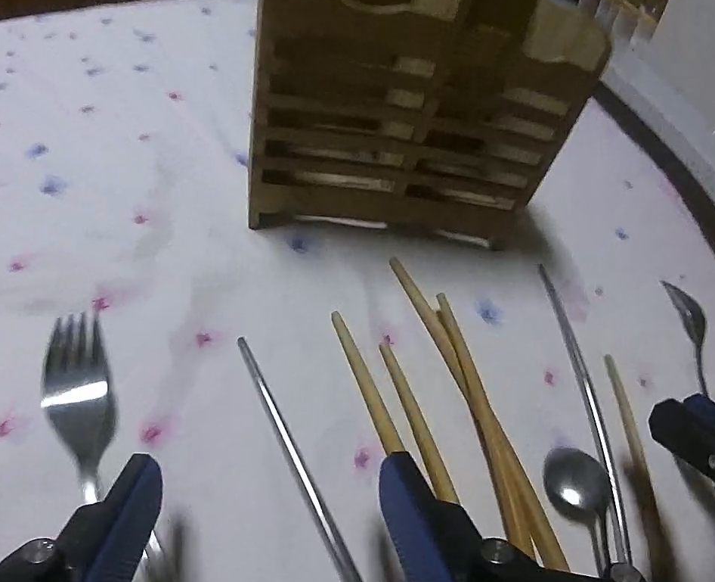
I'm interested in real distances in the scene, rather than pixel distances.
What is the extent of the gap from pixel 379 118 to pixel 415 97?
0.058 feet

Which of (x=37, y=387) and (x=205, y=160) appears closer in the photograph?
(x=37, y=387)

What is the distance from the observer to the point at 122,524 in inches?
3.09

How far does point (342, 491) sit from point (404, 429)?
0.036 m

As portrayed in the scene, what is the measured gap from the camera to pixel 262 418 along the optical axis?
0.160 m

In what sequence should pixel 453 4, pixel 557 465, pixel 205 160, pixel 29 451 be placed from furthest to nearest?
pixel 205 160 > pixel 557 465 > pixel 453 4 > pixel 29 451

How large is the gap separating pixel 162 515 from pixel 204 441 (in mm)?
30

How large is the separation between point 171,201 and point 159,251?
3.5 centimetres

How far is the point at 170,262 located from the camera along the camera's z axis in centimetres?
19.3

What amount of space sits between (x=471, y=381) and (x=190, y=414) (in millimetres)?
115

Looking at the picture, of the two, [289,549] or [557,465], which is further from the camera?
[557,465]

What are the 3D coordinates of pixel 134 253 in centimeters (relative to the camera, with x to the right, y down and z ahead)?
(-9.8, -1.8, 19.1)

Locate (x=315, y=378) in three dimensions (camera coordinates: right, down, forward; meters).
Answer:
(-0.016, 0.033, 0.177)

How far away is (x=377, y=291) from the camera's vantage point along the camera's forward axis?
21.3 cm

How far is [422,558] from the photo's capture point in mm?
85

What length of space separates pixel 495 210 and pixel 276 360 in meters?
0.141

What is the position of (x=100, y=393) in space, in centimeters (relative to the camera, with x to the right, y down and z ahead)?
(-9.1, 3.6, 14.6)

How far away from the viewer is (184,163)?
238mm

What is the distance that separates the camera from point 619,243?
307 millimetres

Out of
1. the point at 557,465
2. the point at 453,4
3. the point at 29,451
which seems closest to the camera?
the point at 29,451

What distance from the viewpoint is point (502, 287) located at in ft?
0.784

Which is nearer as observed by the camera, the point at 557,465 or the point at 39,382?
the point at 39,382

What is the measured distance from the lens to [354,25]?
15.0 centimetres
